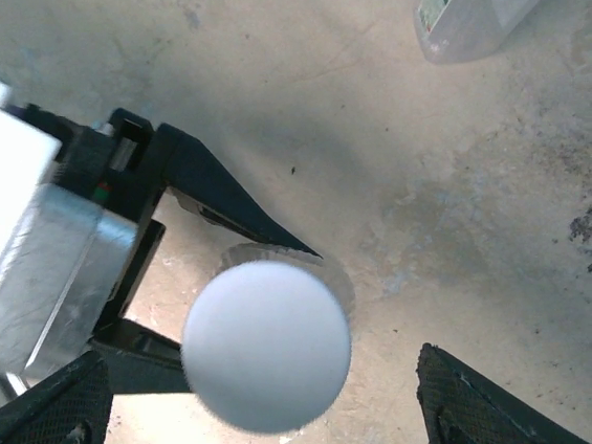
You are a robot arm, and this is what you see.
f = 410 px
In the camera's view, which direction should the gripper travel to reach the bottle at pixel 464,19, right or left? right
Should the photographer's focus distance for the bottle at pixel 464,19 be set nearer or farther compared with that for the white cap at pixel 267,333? farther
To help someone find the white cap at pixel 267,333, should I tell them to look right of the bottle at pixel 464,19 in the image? no
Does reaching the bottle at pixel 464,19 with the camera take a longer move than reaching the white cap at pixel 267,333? yes
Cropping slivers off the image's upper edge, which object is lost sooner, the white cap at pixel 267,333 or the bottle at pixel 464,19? the bottle
